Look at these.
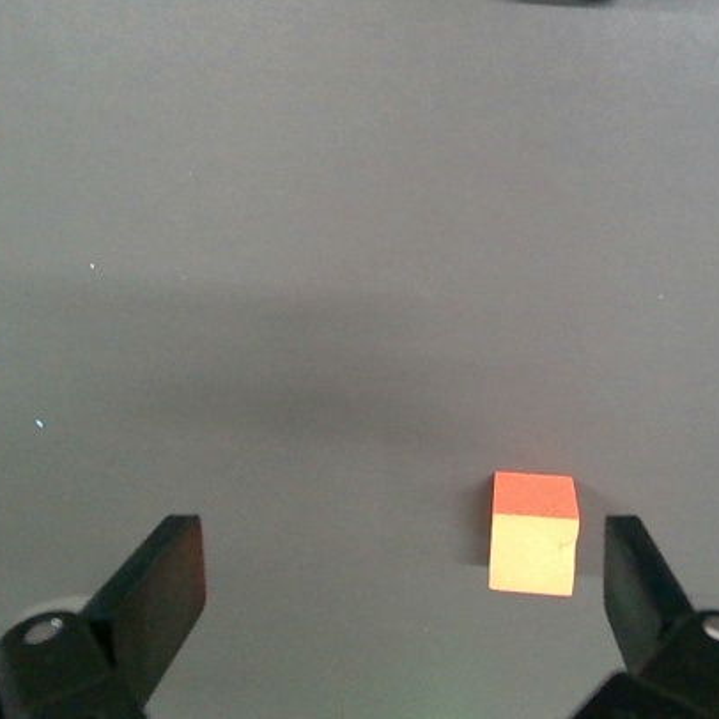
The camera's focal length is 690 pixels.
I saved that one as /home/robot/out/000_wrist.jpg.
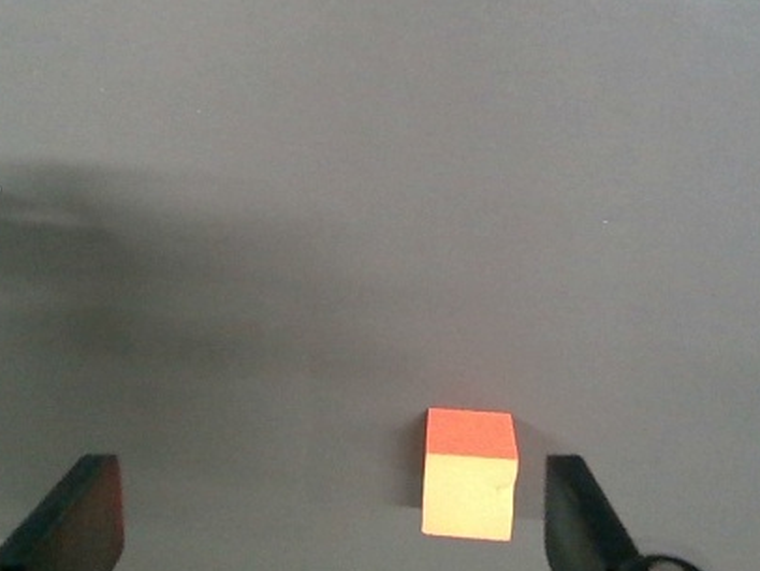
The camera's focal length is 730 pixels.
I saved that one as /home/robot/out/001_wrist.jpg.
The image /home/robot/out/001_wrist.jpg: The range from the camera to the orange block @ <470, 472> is 46cm.
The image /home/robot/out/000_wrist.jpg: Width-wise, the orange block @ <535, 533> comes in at 6cm.
